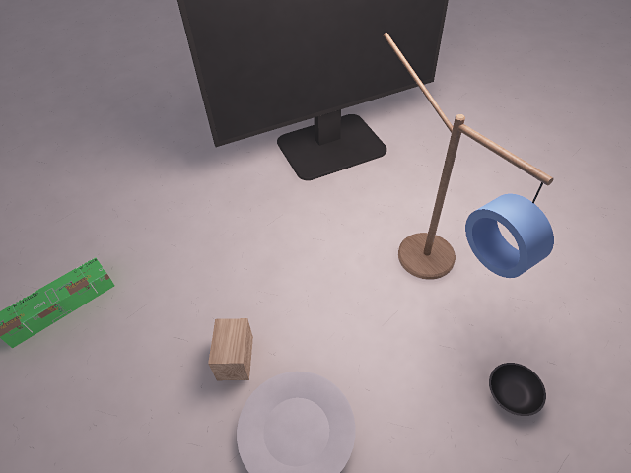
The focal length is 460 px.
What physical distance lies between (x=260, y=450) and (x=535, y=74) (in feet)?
3.802

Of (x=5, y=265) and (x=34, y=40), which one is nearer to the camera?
(x=5, y=265)

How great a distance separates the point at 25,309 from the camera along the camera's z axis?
0.762m

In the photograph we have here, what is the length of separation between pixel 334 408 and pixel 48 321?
50.6cm

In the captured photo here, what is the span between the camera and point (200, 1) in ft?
2.367

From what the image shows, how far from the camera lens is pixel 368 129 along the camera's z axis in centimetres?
108.8

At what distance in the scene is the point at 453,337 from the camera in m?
0.746

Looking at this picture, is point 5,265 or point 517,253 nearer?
point 517,253

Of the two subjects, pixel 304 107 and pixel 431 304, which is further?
pixel 304 107

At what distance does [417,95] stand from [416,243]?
1.683ft

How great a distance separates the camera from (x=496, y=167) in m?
1.004

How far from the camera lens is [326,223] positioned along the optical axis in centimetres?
91.6

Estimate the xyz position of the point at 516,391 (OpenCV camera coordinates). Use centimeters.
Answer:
(29.9, 23.1, 68.2)

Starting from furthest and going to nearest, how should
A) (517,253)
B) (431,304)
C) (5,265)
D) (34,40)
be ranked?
(34,40) → (5,265) → (431,304) → (517,253)

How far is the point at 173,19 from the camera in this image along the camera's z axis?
59.86 inches

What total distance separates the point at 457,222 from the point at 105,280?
67.0cm

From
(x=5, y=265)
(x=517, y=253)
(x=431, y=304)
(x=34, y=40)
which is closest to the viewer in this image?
(x=517, y=253)

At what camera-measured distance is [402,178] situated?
99.0cm

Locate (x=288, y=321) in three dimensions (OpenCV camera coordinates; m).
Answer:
(-0.046, 0.145, 0.776)

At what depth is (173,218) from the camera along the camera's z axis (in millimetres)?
939

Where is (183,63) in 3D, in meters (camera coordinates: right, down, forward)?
(-0.384, -0.504, 1.334)

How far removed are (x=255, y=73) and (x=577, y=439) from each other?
0.784 meters

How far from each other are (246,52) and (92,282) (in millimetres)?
486
